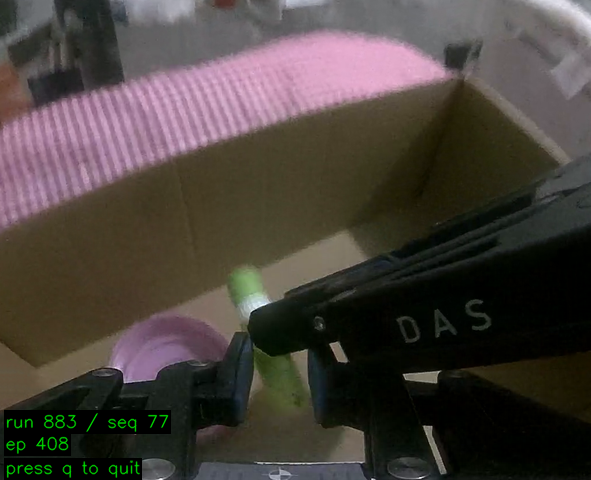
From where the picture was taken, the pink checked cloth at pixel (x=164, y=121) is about 32.3 cm away.
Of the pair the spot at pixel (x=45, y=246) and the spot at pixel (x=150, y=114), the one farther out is the spot at pixel (x=150, y=114).
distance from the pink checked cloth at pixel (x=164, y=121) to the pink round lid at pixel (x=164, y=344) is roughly 18.4 cm
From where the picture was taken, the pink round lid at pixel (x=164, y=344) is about 22.3 cm away.
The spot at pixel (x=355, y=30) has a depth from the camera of 139.5 cm.
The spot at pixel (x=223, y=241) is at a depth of 22.9 cm.
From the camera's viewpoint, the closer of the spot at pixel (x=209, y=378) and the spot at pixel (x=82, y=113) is the spot at pixel (x=209, y=378).
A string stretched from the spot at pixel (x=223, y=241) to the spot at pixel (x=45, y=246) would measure 9.5 cm.
